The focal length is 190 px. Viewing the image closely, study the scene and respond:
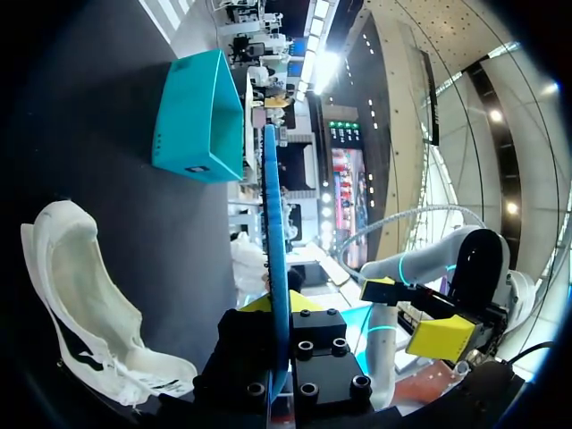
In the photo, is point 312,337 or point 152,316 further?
point 152,316

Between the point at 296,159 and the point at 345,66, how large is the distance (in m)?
4.499

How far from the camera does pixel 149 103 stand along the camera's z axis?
26.5 centimetres

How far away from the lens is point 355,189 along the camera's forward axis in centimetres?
654.5

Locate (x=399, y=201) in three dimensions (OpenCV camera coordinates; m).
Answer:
(3.662, -0.555, 5.164)

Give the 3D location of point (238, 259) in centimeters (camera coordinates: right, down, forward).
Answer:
(-34.6, 30.6, 137.6)

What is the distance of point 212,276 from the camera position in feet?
2.172

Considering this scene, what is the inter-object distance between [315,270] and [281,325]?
649.8 cm

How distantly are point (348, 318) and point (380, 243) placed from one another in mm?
5364

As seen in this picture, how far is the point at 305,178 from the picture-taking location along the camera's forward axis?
662.9cm

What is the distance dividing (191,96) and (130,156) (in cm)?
17.8

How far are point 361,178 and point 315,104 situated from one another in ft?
11.213

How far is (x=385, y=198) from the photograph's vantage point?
5749 millimetres

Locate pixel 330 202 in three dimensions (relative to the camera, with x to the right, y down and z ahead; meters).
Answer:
(1.653, -0.597, 6.628)

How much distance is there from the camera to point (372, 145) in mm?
5940

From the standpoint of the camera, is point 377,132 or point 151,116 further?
point 377,132

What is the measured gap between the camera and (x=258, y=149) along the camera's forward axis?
9.656 feet

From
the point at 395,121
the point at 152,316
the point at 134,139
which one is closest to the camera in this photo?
the point at 134,139

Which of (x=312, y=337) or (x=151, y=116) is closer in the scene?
(x=312, y=337)

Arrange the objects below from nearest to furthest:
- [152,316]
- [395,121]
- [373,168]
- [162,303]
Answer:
[152,316], [162,303], [395,121], [373,168]

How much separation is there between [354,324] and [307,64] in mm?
7194

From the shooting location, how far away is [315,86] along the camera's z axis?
6.277 m

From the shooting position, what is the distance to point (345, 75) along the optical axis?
5.702 metres
